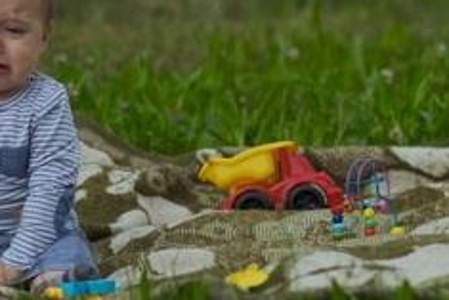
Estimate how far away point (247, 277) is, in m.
3.316
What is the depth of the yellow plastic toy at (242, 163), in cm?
441.8
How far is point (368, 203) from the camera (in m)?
4.309
